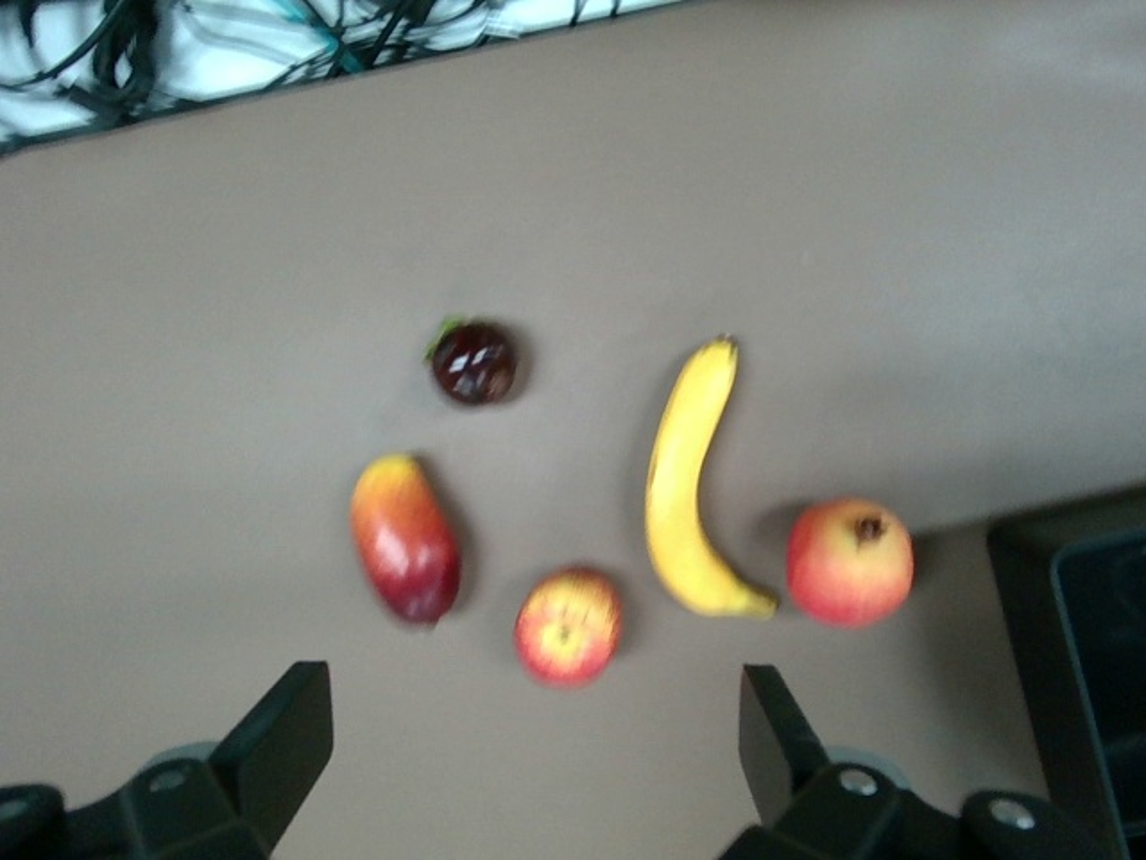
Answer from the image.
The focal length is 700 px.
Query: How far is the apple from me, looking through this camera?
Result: about 44 cm
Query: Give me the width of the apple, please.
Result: about 7 cm
